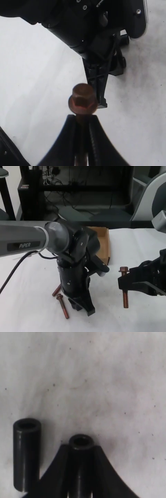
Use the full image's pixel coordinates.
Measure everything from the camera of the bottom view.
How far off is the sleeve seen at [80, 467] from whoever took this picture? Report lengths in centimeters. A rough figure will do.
Approx. 10 cm.
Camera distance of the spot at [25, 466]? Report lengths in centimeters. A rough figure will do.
Approx. 10 cm.
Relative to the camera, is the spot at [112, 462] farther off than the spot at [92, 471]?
Yes.
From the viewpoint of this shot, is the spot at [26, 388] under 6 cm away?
No.
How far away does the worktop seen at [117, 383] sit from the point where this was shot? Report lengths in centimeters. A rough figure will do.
Approx. 11 cm.
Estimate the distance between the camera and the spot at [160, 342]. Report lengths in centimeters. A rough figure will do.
Approx. 10 cm.
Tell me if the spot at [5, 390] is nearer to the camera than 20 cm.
Yes.
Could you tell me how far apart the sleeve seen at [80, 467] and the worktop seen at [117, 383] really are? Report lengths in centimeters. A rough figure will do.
Approx. 6 cm.
